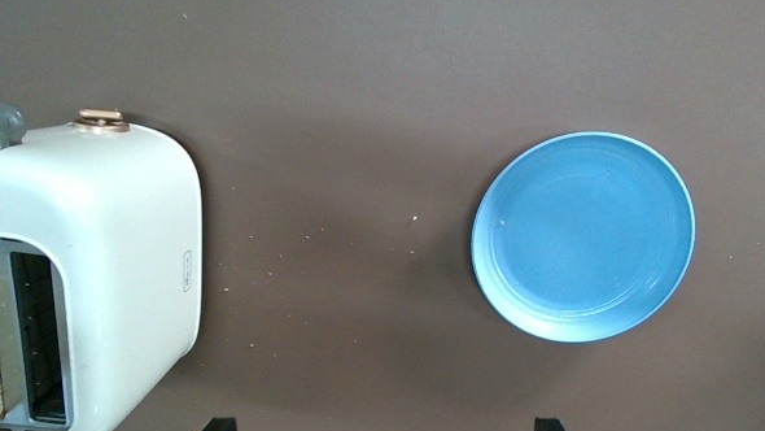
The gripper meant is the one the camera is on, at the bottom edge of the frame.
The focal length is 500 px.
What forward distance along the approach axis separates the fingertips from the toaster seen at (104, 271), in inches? 6.3 in more.
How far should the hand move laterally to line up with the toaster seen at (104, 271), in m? Looks like 0.194 m left.
